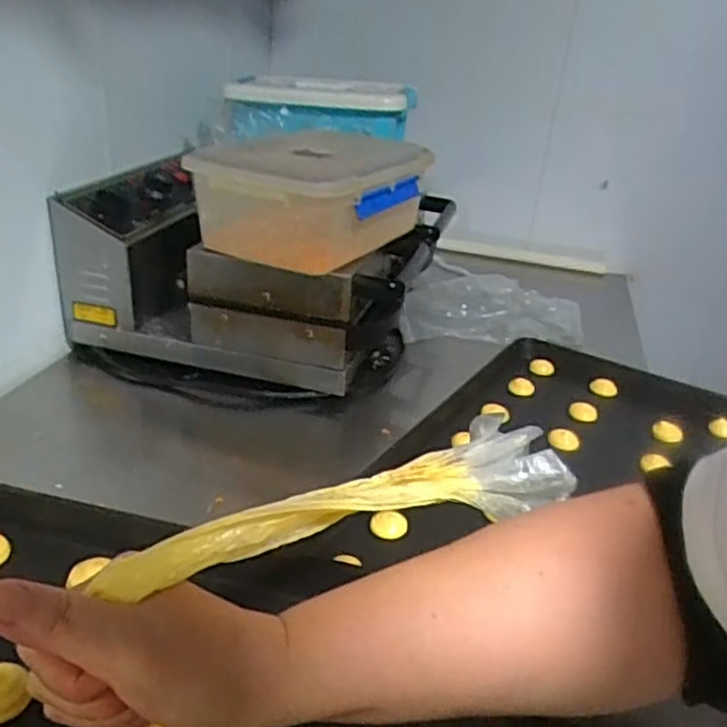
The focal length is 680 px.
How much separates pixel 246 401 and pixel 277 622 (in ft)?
1.979

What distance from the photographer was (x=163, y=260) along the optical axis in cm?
90.0

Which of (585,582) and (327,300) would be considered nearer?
(585,582)

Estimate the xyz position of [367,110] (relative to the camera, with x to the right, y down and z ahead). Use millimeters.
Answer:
(6, -381, 1029)

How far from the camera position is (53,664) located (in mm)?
254

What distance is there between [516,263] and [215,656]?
1.335 m

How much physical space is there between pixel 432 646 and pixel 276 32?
1797 mm

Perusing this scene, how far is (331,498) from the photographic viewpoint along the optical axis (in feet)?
1.002

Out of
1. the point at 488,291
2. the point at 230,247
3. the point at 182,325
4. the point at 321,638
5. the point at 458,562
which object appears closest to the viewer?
the point at 321,638

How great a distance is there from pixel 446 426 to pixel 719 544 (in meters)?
0.558

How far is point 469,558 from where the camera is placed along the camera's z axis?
0.315 m

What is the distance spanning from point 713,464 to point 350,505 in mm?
165

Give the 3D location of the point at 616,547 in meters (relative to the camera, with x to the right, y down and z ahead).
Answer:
(0.113, 0.082, 0.306)

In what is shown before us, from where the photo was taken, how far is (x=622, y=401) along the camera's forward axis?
0.915 metres

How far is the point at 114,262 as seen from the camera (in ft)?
2.915

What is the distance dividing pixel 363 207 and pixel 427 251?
0.245 m

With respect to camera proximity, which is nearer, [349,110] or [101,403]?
[101,403]

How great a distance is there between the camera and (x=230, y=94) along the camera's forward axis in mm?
1089

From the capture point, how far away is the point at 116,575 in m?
0.264

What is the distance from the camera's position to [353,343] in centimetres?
85.6

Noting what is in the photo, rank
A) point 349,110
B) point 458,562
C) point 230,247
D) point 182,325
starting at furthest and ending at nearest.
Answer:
1. point 349,110
2. point 182,325
3. point 230,247
4. point 458,562

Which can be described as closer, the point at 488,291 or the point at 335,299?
the point at 335,299

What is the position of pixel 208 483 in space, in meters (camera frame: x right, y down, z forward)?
(-0.218, 0.168, 0.963)
